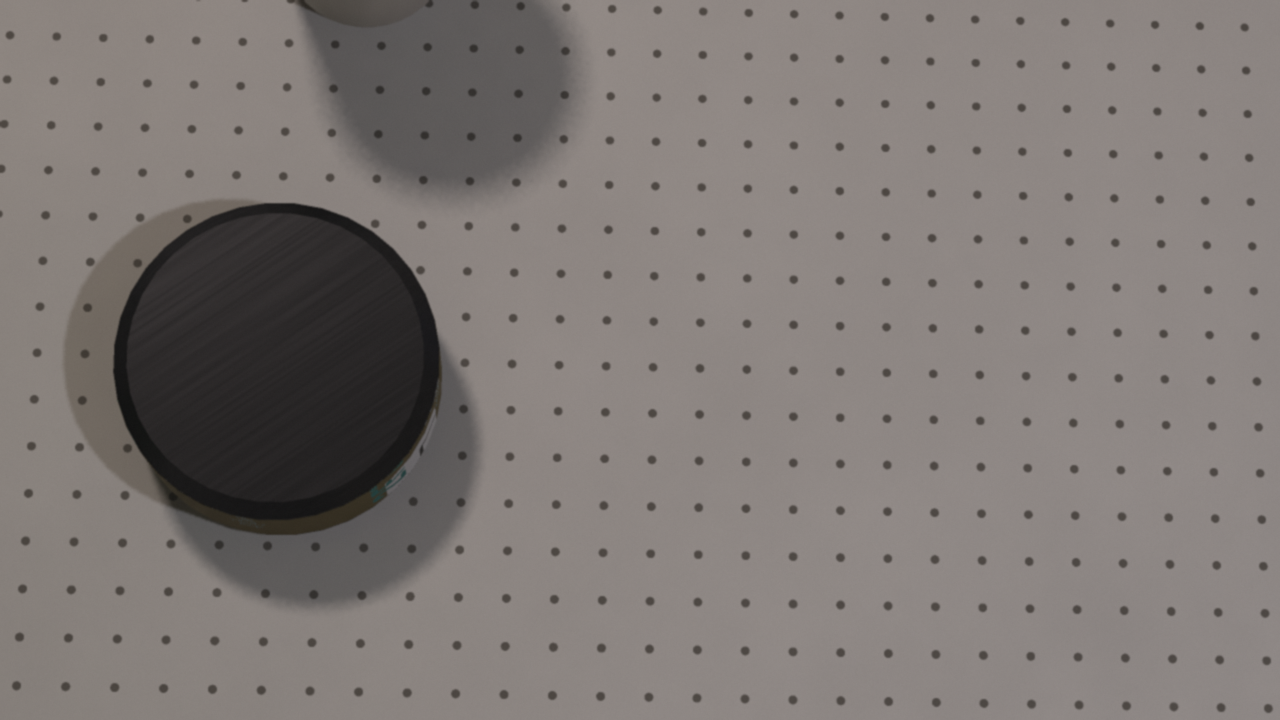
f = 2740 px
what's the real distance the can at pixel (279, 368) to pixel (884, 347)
16.8 centimetres
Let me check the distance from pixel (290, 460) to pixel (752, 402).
13.0 centimetres
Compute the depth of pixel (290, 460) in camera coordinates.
70.7 centimetres
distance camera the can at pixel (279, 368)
71.2 centimetres
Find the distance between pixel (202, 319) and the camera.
71.3 centimetres
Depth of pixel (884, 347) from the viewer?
75.7 centimetres
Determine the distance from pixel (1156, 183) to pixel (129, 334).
28.7 centimetres
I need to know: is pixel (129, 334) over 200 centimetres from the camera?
no
